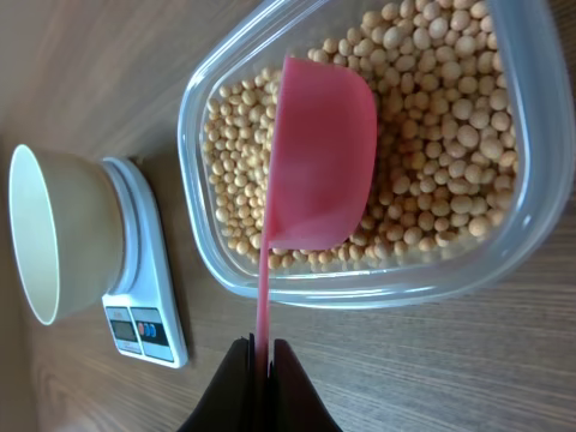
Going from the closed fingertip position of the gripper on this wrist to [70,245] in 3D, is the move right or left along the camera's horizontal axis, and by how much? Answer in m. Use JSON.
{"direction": "left", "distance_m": 0.166}

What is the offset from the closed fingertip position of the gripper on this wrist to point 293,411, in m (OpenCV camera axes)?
(0.007, -0.004, -0.034)

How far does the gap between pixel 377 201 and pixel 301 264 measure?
41mm

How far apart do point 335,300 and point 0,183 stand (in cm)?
112.7

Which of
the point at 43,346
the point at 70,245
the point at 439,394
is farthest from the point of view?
the point at 43,346

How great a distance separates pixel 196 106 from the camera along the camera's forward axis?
19.4cm

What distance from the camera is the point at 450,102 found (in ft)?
0.469

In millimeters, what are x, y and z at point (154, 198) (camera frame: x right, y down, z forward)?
(-130, -17, 368)

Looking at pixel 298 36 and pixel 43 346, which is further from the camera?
pixel 43 346

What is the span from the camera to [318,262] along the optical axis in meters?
0.162

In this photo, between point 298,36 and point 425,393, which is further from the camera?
point 425,393

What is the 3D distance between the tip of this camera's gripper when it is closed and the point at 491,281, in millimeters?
67

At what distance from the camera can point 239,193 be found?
0.190 metres

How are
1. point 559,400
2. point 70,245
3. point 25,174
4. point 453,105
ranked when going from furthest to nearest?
point 25,174, point 70,245, point 559,400, point 453,105

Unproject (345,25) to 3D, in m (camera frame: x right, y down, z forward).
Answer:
(0.022, -0.076, 0.156)

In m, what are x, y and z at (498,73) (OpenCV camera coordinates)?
(0.070, -0.047, 0.133)

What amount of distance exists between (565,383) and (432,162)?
4.08 inches

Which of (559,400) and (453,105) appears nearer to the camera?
(453,105)

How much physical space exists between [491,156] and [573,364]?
0.302 ft

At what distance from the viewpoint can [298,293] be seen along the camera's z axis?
156mm

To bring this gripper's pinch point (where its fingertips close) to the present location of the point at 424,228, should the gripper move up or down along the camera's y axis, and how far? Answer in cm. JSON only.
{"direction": "up", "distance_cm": 3.0}

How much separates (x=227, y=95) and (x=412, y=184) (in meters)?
0.097

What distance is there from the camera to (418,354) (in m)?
0.203

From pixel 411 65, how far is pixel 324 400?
0.670ft

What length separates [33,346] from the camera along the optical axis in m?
0.897

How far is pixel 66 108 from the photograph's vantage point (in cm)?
54.0

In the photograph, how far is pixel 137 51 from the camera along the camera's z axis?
0.375m
